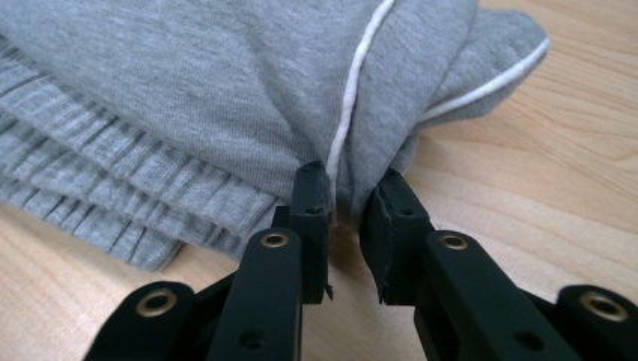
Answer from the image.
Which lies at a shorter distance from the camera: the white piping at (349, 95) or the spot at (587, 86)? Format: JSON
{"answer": "white piping at (349, 95)"}
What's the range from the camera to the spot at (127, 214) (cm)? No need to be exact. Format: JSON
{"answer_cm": 9}
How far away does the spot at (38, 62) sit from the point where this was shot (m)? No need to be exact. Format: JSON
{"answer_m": 0.10}
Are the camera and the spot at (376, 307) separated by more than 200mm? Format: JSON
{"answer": false}
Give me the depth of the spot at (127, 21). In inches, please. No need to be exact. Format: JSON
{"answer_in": 4}
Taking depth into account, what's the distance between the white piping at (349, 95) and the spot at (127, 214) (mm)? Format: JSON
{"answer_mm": 72}
